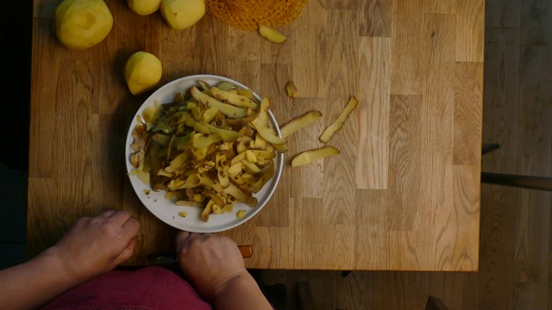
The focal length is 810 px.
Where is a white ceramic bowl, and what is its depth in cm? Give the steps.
Pixel: (194, 213)
Edge pixels: (165, 85), (215, 232)
Apparent span = √((215 - 165)² + (232 - 85)²) = 155 px
Physical span ≈ 24.2 cm
Distance = focal length · physical span / apparent span = 810 · 24.2 / 155 = 126.5 cm
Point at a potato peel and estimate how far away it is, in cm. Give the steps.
Pixel: (314, 155)
Edge pixels: (291, 162), (338, 149)
Apparent span = √((338 - 291)² + (162 - 149)²) = 49 px
Physical span ≈ 7.8 cm
Distance = focal length · physical span / apparent span = 810 · 7.8 / 49 = 128.9 cm
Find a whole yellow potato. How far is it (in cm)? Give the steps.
Pixel: (142, 72)
Edge pixels: (133, 94), (150, 53)
Apparent span = √((150 - 133)² + (94 - 53)²) = 44 px
Physical span ≈ 6.8 cm
Distance = focal length · physical span / apparent span = 810 · 6.8 / 44 = 125.2 cm
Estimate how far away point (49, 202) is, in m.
1.306
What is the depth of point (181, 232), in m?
1.303
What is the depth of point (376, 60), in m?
1.331
